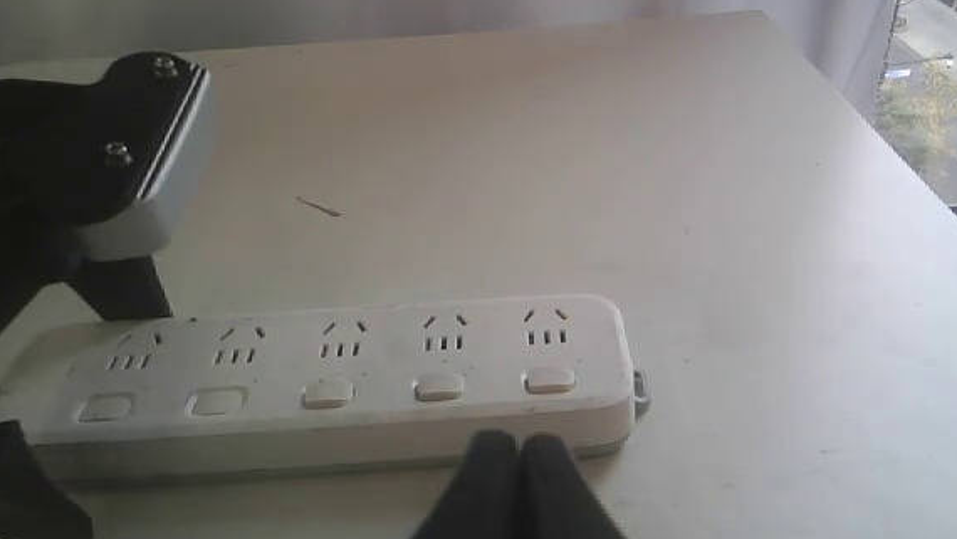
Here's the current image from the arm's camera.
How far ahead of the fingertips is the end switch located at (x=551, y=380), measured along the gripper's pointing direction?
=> About 15.5 centimetres along the axis.
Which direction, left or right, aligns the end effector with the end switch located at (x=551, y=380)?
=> Easy: right.
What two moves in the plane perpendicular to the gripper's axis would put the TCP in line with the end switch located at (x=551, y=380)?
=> It's 1.4 centimetres right and 6.7 centimetres down in the gripper's frame.
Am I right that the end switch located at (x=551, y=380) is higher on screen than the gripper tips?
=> Yes.
